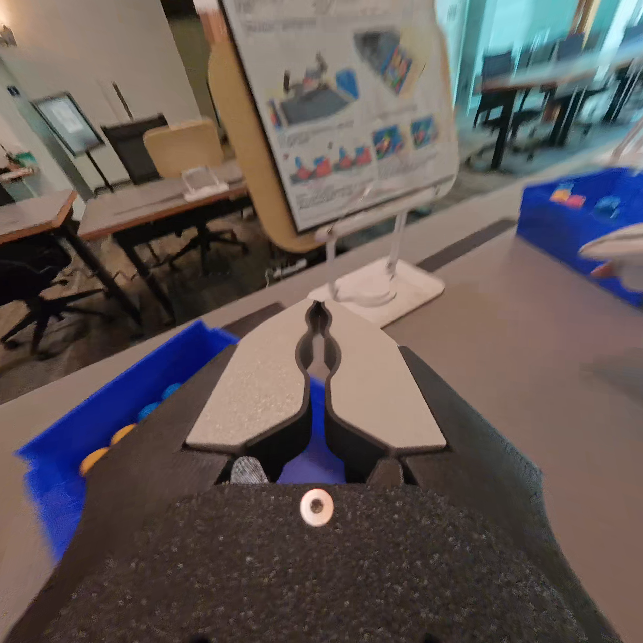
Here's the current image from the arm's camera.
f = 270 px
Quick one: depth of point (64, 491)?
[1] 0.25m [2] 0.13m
1
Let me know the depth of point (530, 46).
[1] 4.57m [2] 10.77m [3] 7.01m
1
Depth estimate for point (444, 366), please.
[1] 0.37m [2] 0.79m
1
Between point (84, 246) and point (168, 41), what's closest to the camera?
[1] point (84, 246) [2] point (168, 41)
1
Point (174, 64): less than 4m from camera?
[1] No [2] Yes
1
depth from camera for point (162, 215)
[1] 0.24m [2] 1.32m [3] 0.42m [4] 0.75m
2
